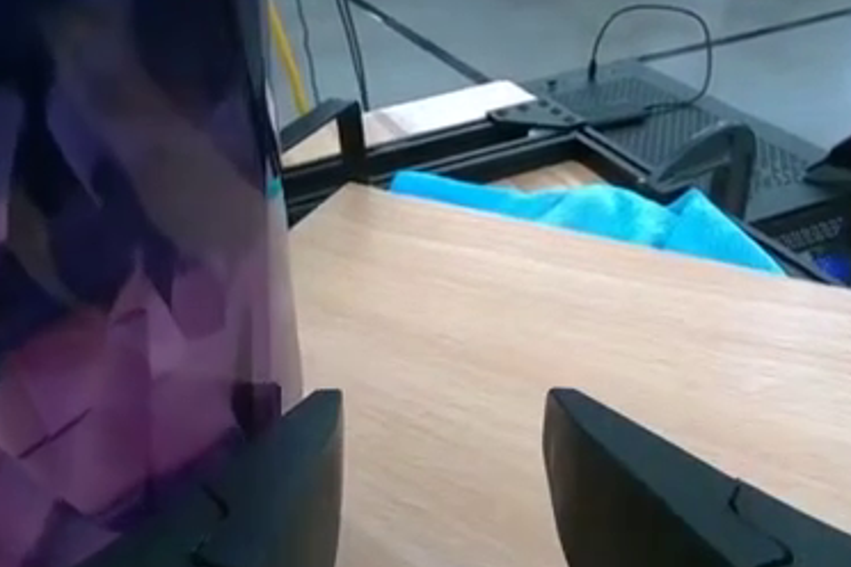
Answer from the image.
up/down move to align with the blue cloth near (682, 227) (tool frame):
Down: 2.4 inches.
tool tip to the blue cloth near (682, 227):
14.0 inches.
